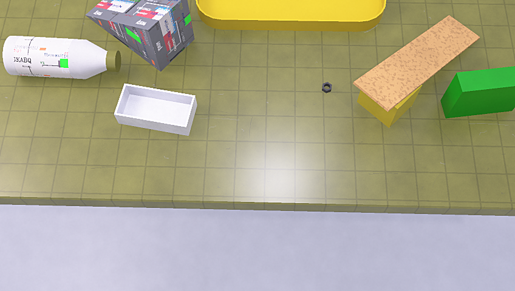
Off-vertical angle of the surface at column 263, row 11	90 deg
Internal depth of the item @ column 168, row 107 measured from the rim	1 inch
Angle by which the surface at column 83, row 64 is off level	54 deg
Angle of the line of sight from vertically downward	25 deg
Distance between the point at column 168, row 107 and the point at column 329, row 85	9 inches
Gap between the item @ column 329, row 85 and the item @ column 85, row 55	11 inches
